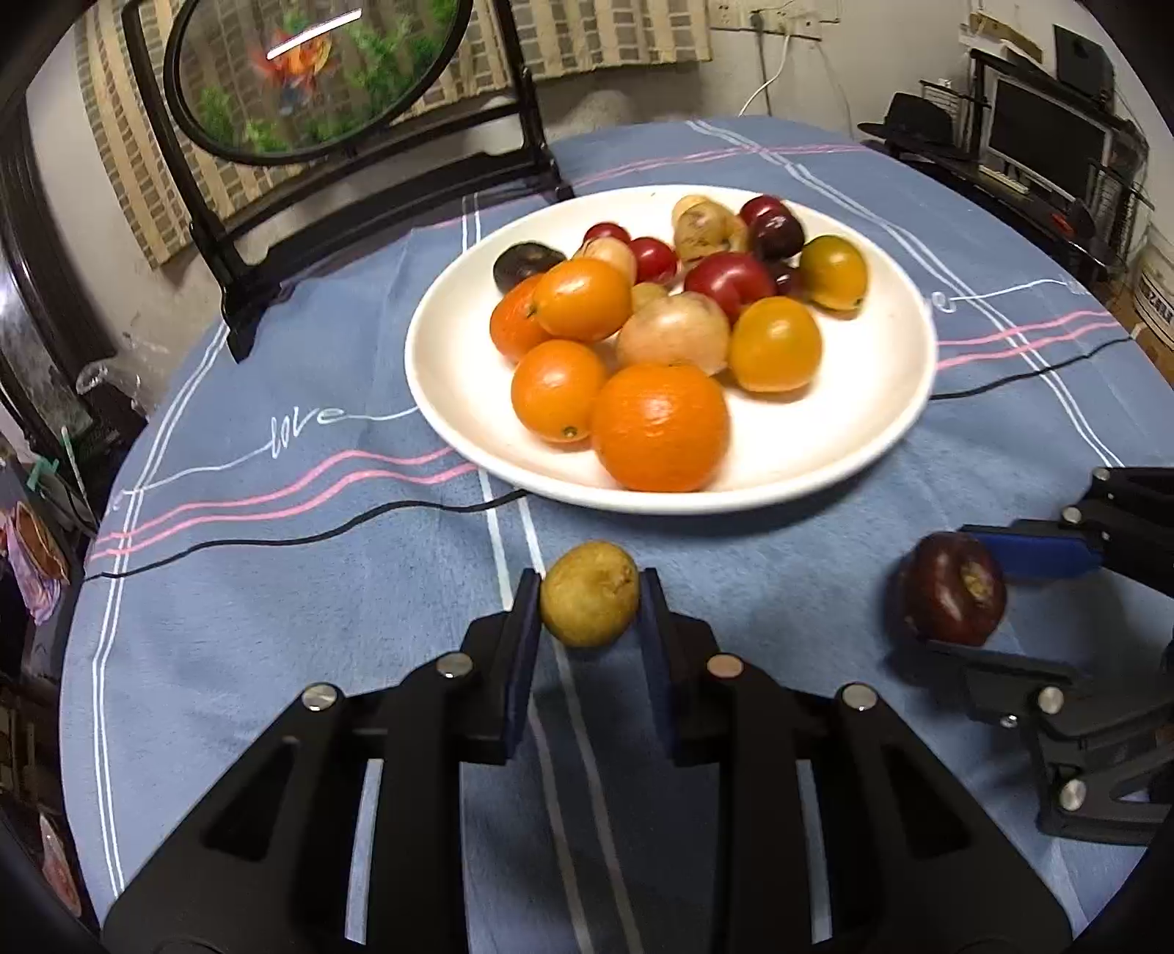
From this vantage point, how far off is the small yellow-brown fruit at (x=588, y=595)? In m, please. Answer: 0.104 metres
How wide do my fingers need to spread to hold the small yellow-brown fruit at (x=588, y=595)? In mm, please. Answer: 25 millimetres
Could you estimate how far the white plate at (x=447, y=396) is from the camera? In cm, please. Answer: 18.2 centimetres
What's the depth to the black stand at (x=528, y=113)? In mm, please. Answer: 323 millimetres
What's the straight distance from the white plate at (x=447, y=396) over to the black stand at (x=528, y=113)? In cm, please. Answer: 33.0 centimetres
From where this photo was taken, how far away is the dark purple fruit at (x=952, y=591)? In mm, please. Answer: 91 millimetres
